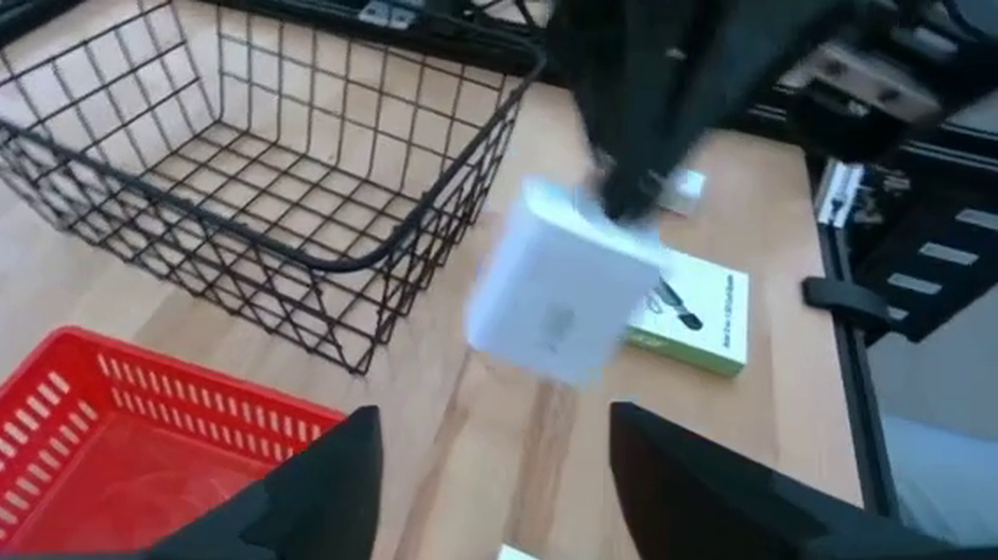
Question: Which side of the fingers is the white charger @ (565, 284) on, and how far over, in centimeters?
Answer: Just about 2.2 cm right.

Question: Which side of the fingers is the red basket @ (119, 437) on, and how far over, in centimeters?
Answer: Just about 17.7 cm left.

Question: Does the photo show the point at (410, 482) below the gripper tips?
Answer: Yes.

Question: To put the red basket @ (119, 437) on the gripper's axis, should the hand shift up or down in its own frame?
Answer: You'd move down.

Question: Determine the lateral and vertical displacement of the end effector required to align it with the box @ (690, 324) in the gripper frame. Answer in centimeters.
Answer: You'd move 14.8 cm right and 6.8 cm down.

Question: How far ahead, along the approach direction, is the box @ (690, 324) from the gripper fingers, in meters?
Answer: 0.241 m ahead.

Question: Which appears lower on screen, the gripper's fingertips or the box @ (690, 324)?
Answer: In the image, the gripper's fingertips appear lower than the box @ (690, 324).

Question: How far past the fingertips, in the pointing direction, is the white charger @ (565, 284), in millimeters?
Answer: About 46 mm along the axis.

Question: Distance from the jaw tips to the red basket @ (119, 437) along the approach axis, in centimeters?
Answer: Looks like 16.0 cm.

